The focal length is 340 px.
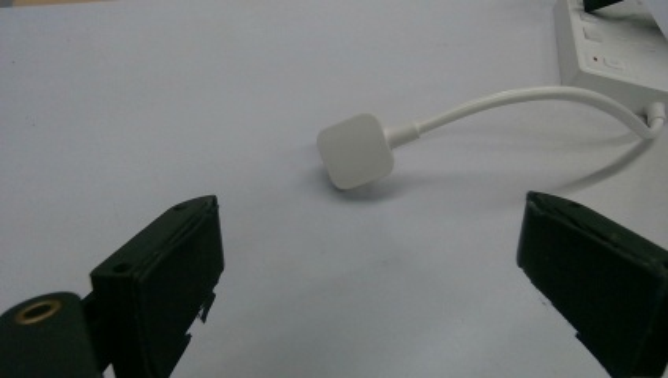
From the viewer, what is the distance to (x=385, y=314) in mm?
156

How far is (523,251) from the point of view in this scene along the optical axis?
91 mm

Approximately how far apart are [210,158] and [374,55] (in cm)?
17.8

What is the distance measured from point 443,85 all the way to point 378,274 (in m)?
0.185

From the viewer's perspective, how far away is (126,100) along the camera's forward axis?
0.785ft

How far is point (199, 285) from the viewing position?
0.272 ft

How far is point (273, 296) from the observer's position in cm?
15.7

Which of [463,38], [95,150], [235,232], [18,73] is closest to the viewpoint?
[235,232]

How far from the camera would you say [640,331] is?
6.2cm

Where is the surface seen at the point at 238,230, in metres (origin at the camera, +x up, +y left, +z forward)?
(-0.022, 0.050, 0.178)

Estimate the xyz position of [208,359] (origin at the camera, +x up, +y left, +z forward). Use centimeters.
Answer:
(-6.9, 5.1, 13.8)

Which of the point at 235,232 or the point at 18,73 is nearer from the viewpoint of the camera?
the point at 235,232

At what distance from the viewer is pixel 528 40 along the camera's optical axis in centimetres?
35.2

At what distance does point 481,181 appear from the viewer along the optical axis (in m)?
0.215

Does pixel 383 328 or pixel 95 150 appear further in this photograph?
pixel 95 150

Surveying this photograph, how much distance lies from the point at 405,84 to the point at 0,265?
0.896 ft

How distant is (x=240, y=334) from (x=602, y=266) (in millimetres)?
130
